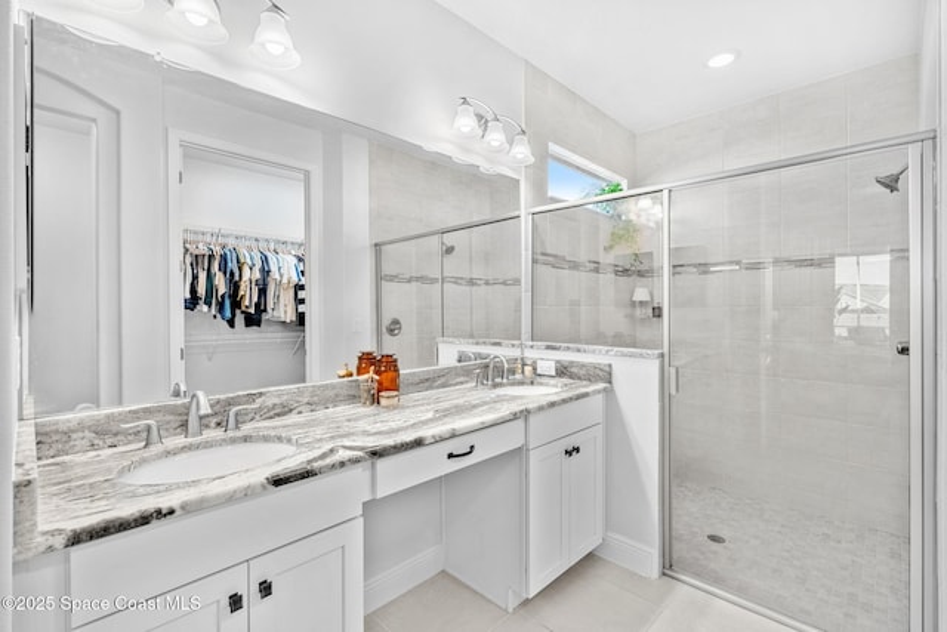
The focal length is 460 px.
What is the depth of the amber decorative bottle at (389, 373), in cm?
175.3
